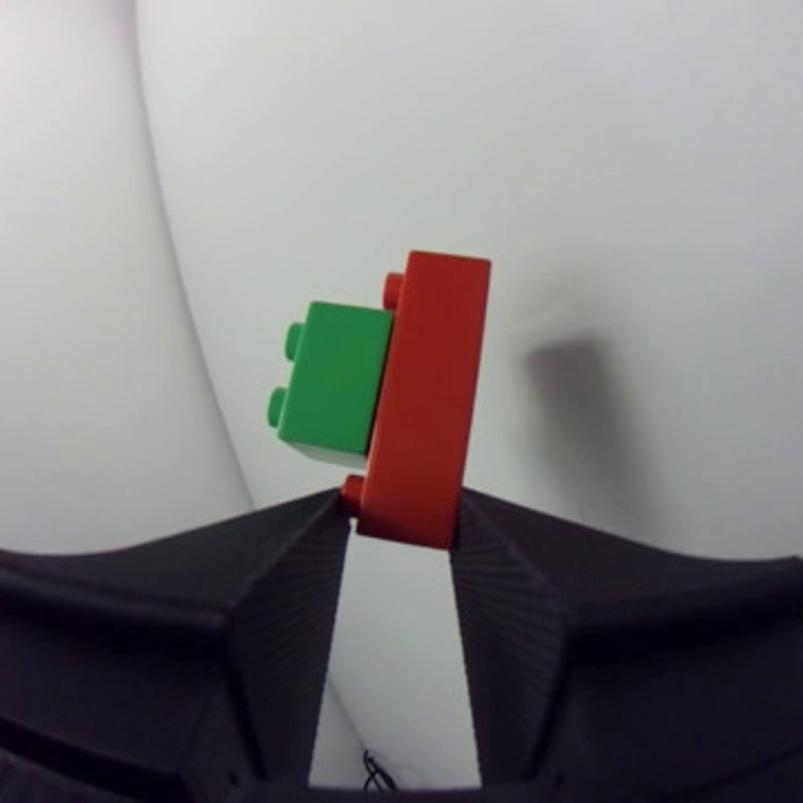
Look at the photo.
- the red brick seen at (422, 402) to the green brick seen at (333, 398) dist (centimeters): 2.0
- the green brick seen at (333, 398)_width (centimeters): 2.1
- the green brick seen at (333, 398) depth (from camera) (centimeters): 11.3
